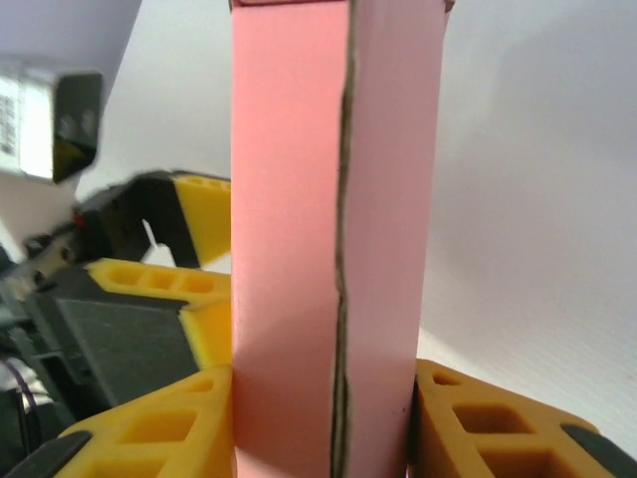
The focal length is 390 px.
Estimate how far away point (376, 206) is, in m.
0.068
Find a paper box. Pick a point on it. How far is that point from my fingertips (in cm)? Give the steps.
Where the fingertips would meet: at (324, 386), depth ≈ 9.4 cm
Paper box: at (334, 109), depth ≈ 6.1 cm
Forward = object depth - fingertip depth = 6.1 - 9.4 = -3.3 cm
Right of the fingertips ≈ 0.1 cm
Down from the fingertips ≈ -5.6 cm
Distance = √(forward² + right² + down²) = √((-3.3)² + 0.1² + (-5.6)²) = 6.5 cm
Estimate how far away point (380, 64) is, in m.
0.064
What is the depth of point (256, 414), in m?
0.076
